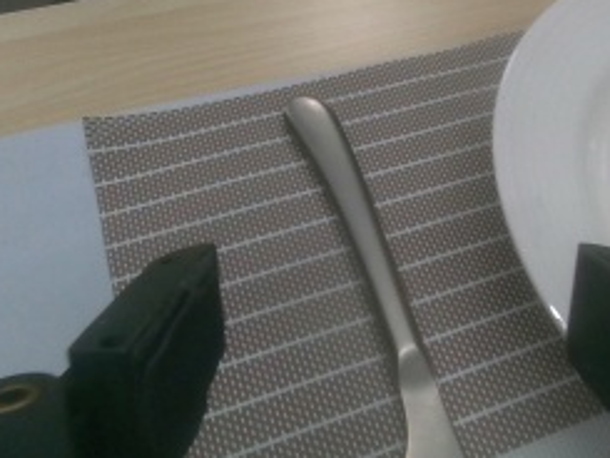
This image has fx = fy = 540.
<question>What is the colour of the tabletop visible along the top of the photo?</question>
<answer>Light beige</answer>
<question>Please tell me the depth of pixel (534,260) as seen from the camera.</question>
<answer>Approx. 13.7 cm</answer>
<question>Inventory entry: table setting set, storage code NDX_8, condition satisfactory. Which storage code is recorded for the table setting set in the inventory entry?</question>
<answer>The recorded storage code is NDX_8.</answer>
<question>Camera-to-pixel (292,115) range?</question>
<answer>Approx. 20.0 cm</answer>
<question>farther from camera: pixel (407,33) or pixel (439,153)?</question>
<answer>Pixel (407,33)</answer>
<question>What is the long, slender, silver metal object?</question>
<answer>A piece of cutlery, apparently a knife</answer>
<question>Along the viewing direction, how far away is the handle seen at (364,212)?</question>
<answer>Approx. 18.2 cm</answer>
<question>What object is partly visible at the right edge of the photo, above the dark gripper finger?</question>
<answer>It is a plate.</answer>
